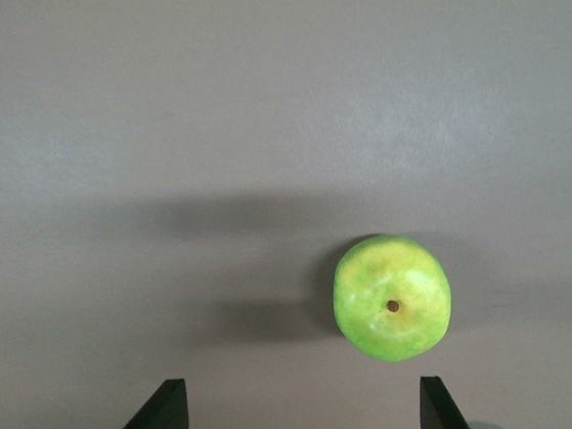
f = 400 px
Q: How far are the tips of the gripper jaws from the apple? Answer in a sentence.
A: I estimate 9.1 cm.
